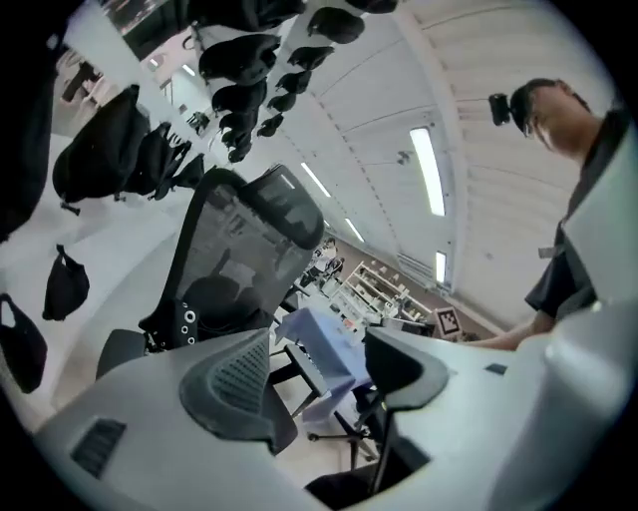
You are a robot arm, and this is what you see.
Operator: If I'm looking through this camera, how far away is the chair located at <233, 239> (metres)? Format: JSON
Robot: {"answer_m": 0.43}
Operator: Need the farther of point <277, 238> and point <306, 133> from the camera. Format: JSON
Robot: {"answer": "point <306, 133>"}
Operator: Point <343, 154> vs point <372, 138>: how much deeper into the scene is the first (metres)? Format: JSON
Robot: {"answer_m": 0.86}
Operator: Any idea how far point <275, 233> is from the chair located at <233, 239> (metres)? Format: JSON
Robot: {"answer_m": 0.16}
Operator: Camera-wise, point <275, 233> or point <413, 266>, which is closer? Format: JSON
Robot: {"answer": "point <275, 233>"}
